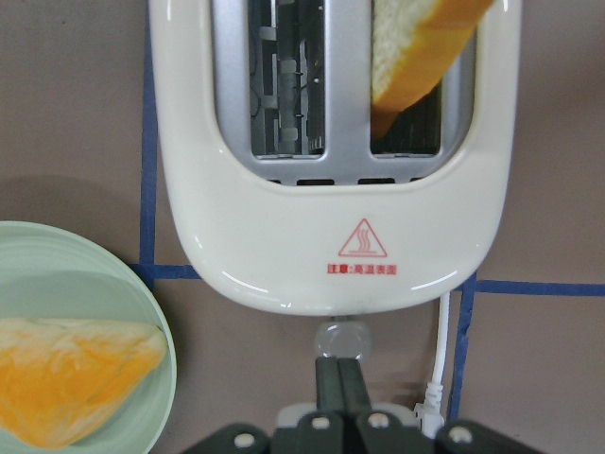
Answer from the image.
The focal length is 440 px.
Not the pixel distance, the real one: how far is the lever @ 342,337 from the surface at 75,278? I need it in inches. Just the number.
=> 8.1
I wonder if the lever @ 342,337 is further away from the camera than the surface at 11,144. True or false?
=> False
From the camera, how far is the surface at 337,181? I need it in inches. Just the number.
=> 6.2
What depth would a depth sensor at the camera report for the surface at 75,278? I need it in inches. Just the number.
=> 11.6
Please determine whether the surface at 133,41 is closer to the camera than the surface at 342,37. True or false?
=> False
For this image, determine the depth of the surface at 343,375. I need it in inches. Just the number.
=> 5.6
